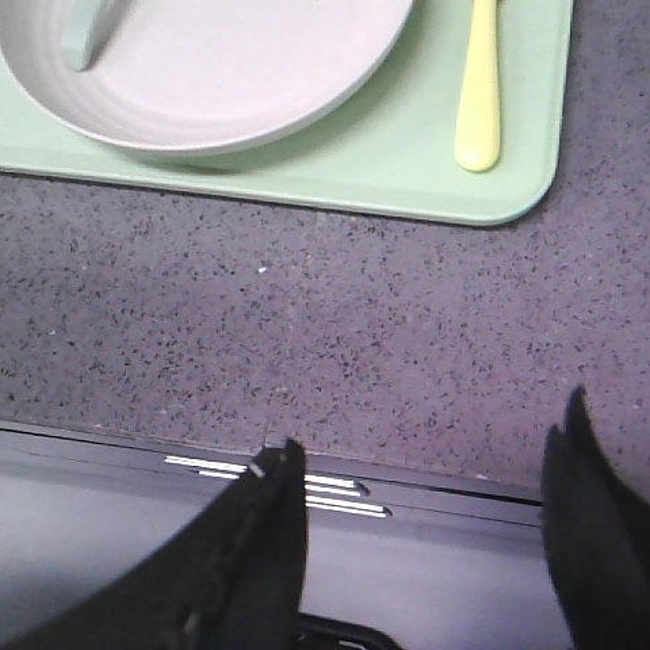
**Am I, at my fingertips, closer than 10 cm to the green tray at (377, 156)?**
No

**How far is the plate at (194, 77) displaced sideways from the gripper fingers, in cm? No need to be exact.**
12 cm to the left or so.

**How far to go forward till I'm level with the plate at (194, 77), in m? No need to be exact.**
Around 0.28 m to go.

